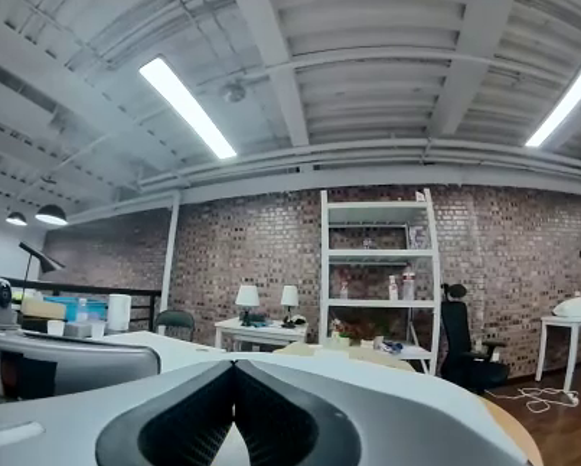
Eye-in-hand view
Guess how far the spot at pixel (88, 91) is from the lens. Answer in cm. 144.1 centimetres
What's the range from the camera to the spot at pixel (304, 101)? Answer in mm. 2210 millimetres
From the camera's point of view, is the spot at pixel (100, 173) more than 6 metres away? no
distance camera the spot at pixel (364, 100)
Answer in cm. 219.2 centimetres
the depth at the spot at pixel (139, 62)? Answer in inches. 55.4 inches
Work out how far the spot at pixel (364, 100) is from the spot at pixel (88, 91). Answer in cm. 287.7 centimetres
